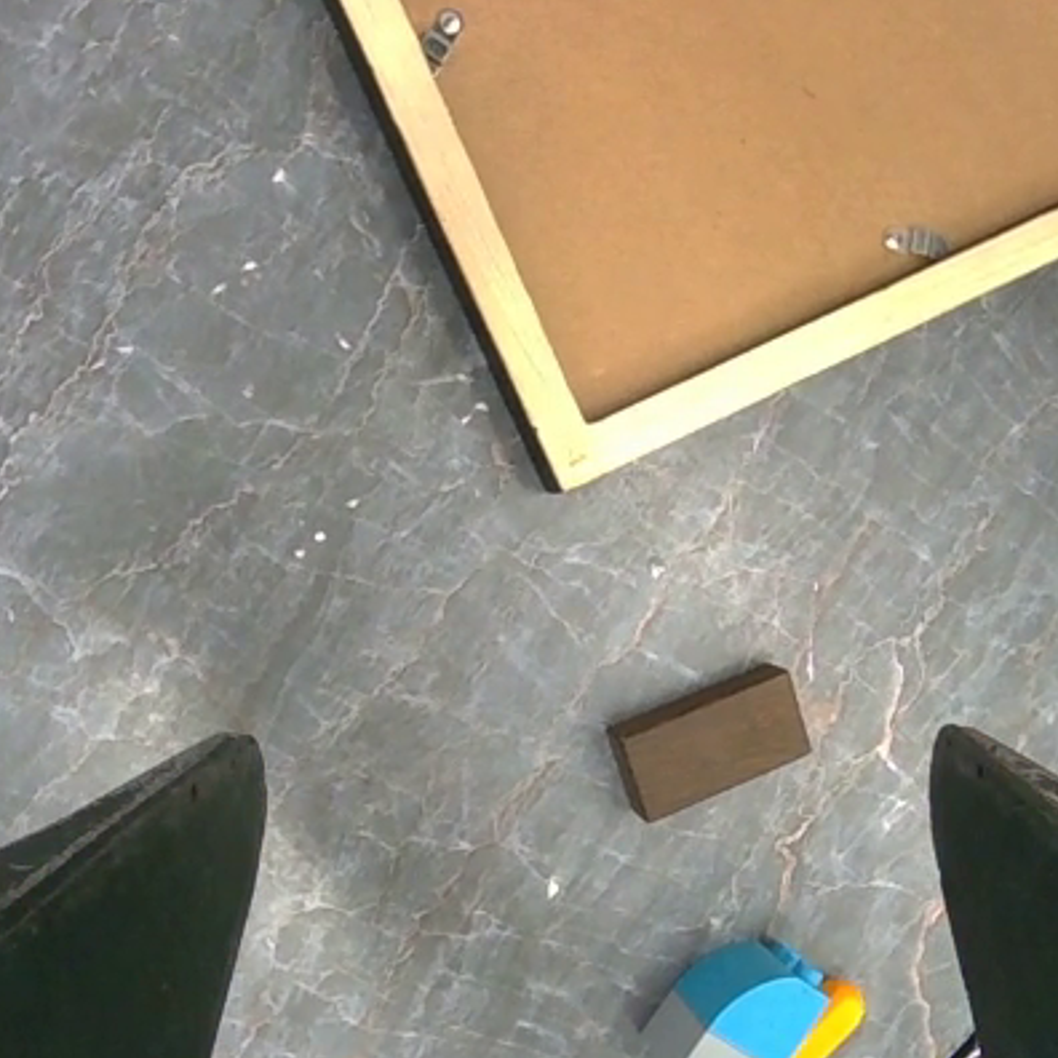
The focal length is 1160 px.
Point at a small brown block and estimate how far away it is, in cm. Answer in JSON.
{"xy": [717, 738], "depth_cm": 36.4}
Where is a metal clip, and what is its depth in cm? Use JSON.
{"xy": [442, 38], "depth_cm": 32.1}
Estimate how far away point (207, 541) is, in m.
0.33
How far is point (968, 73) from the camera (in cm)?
36.8
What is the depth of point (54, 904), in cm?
9.3
